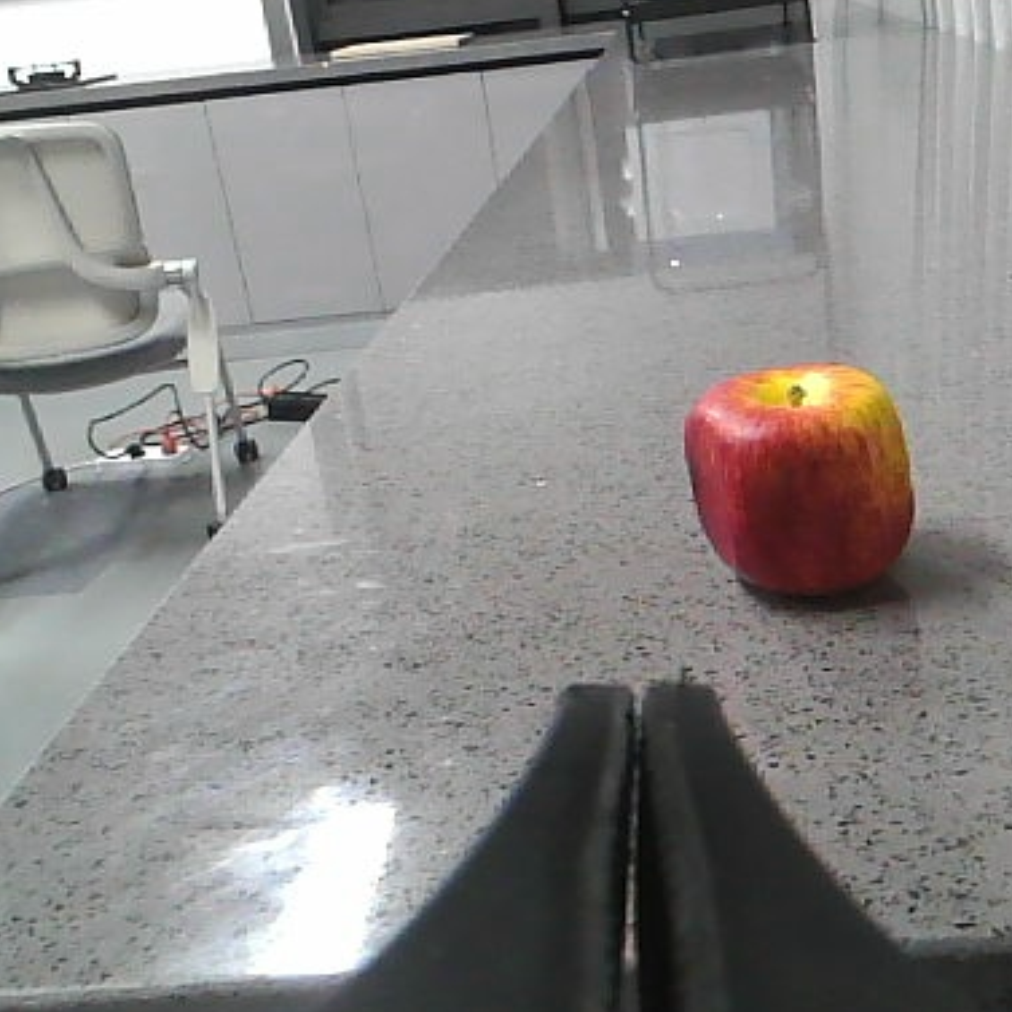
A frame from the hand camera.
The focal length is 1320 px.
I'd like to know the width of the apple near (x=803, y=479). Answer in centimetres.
6.5 centimetres.
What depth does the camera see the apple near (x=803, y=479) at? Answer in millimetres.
387 millimetres.
